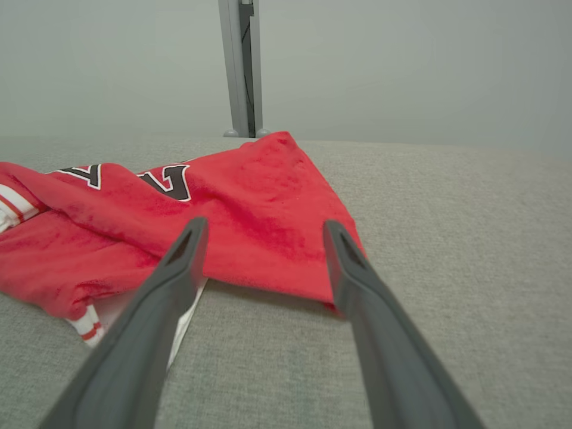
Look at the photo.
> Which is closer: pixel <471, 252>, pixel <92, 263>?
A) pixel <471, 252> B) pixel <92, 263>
B
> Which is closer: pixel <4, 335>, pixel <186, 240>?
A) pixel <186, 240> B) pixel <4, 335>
A
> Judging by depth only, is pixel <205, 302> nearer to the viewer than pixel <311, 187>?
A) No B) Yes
B
